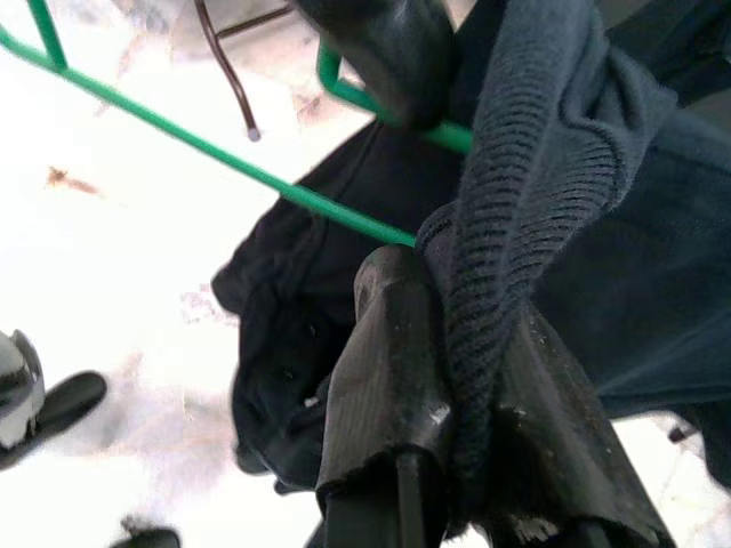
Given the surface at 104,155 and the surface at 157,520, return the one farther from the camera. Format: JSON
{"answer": "surface at 104,155"}
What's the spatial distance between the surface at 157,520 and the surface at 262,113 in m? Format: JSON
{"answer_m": 0.791}
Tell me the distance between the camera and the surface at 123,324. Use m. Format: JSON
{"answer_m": 0.748}
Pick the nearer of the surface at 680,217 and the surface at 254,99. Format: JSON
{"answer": "surface at 680,217"}
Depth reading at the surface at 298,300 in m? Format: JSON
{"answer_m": 0.221}
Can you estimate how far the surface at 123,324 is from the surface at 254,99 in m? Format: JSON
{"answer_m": 0.557}
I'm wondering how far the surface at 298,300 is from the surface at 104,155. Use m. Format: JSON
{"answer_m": 0.793}
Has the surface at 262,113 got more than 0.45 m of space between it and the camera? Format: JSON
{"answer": true}
